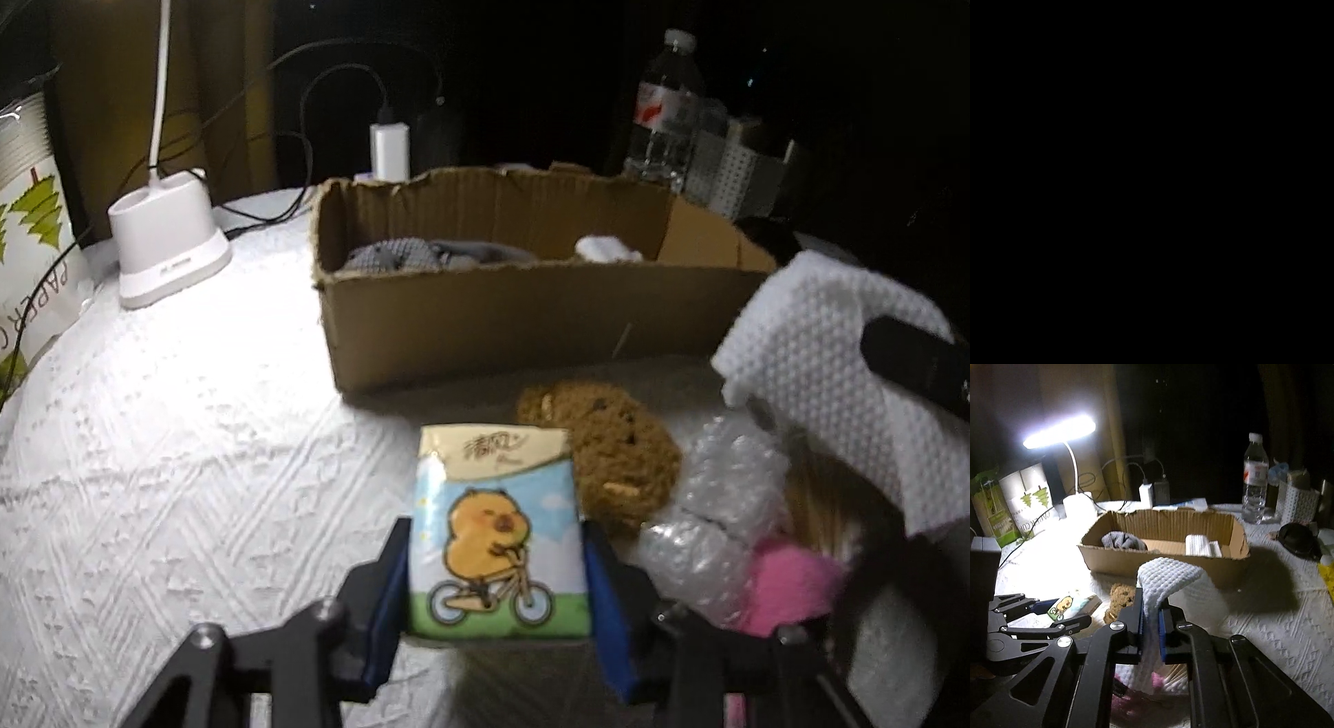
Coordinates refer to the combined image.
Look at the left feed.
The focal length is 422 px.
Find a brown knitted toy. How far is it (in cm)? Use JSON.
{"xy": [602, 444], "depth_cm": 15.2}
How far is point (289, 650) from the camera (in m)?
0.063
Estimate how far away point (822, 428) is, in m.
0.106
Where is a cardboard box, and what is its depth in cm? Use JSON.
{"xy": [531, 313], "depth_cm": 17.7}
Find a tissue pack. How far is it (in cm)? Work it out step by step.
Location: (498, 533)
Edge pixels: (410, 533), (582, 529)
Apparent size = √((582 - 410)² + (533 - 529)²) = 172 px
Real size ≈ 4.4 cm
Distance from the camera = focal length · real size / apparent size = 422 · 4.4 / 172 = 10.8 cm
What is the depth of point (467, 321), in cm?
17.3
